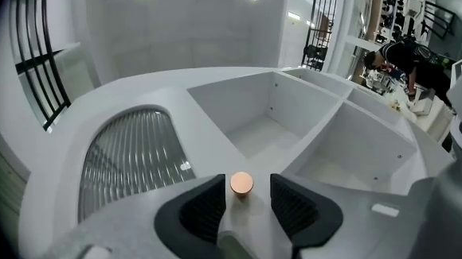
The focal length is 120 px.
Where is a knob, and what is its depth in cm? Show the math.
Position in the image: (241, 183)
Edge pixels: (232, 174), (250, 192)
Apparent size = sqrt((250 - 232)^2 + (192 - 174)^2) = 25 px
Real size: about 2.2 cm
Depth = focal length * real size / apparent size = 120 * 2.2 / 25 = 10.6 cm
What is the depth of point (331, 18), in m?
2.887
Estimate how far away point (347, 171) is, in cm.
38.7
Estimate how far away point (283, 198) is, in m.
0.078
